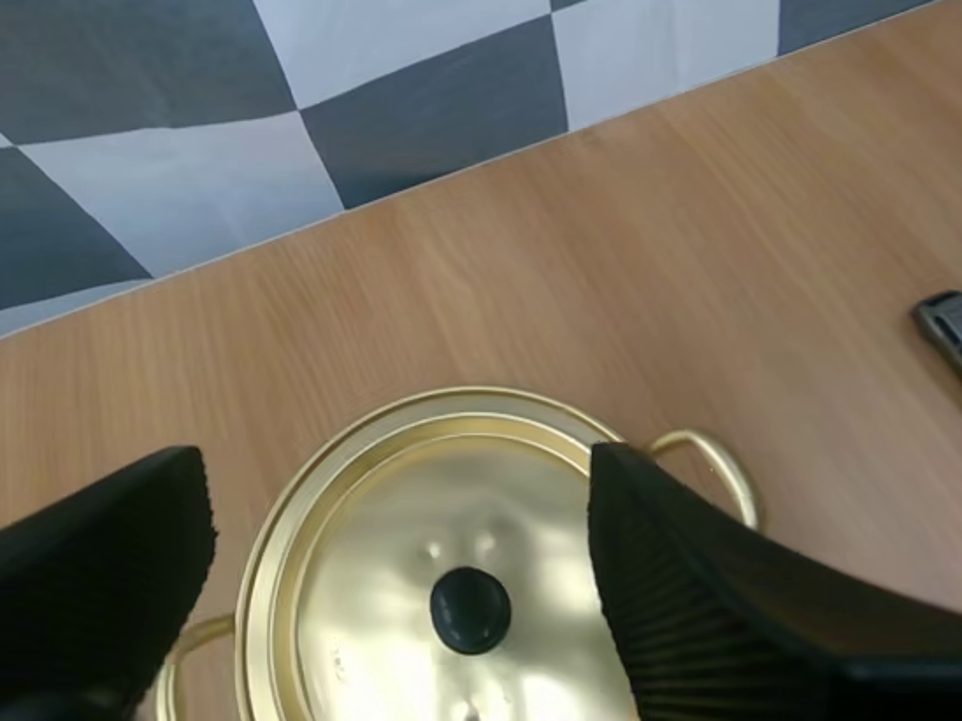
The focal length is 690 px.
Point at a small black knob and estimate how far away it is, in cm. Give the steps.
Position in the image: (469, 602)
Edges: (430, 611), (509, 611)
Span in pixels = 509 - 430 = 79 px
Physical span: about 2.6 cm
Distance = focal length * physical span / span in pixels = 690 * 2.6 / 79 = 22.7 cm
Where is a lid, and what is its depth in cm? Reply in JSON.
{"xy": [367, 634], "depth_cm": 25.1}
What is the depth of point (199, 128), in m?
0.377
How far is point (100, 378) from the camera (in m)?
0.389
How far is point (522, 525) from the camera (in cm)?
26.3
